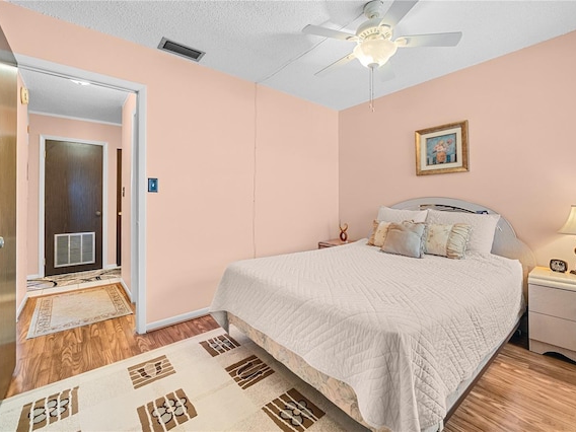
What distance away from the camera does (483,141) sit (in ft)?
8.98

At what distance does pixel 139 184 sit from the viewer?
2513mm

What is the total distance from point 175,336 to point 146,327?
0.30 meters

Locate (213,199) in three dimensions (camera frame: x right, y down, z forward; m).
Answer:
(-0.79, -0.18, 2.96)

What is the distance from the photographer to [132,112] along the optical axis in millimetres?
3196

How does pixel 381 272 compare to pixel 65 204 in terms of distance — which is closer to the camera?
pixel 381 272

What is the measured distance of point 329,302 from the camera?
141 cm

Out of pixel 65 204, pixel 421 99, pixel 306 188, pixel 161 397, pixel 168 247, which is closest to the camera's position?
pixel 161 397

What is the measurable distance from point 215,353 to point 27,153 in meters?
3.91

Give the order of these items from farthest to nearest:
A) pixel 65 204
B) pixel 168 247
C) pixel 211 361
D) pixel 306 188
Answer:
pixel 65 204 → pixel 306 188 → pixel 168 247 → pixel 211 361

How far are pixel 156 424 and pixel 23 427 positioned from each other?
67 cm

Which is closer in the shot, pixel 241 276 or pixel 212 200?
pixel 241 276

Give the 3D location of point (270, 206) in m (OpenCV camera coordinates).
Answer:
(-0.22, -0.12, 3.46)

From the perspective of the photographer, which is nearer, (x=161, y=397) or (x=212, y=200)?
(x=161, y=397)

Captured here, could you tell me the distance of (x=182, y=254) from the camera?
275cm

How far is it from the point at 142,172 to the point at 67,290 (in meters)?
2.43

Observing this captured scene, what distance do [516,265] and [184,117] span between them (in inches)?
128

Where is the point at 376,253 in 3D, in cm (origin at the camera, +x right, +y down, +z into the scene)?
(87, 36, 267)

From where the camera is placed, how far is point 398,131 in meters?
3.44

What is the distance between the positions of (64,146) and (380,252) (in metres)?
5.07

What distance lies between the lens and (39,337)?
2.43 meters

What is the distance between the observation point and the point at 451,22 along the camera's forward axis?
6.85ft

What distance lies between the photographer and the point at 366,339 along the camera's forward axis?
117 centimetres
